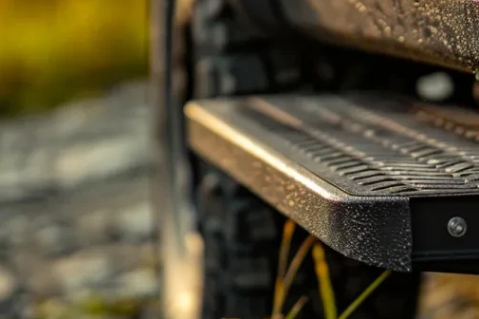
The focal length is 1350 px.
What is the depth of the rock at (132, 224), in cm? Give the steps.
Edge pixels: (139, 202), (138, 241)
Real span ≈ 12.3 cm
Apparent span = √((139 - 138)² + (241 - 202)²) = 39 px
Distance = focal length · real span / apparent span = 1350 · 12.3 / 39 = 425.8 cm
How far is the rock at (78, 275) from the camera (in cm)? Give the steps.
Edge pixels: (56, 280), (112, 261)
Real span ≈ 16.5 cm
Apparent span = √((112 - 56)² + (280 - 261)²) = 59 px
Distance = focal length · real span / apparent span = 1350 · 16.5 / 59 = 377.5 cm
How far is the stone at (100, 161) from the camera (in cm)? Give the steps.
Edge pixels: (53, 170), (148, 150)
Real span ≈ 36.7 cm
Apparent span = √((148 - 53)² + (170 - 150)²) = 97 px
Distance = focal length · real span / apparent span = 1350 · 36.7 / 97 = 510.8 cm
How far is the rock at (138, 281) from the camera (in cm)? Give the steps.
Edge pixels: (118, 283), (157, 283)
Real span ≈ 10.4 cm
Apparent span = 157 - 118 = 39 px
Distance = focal length · real span / apparent span = 1350 · 10.4 / 39 = 360.0 cm
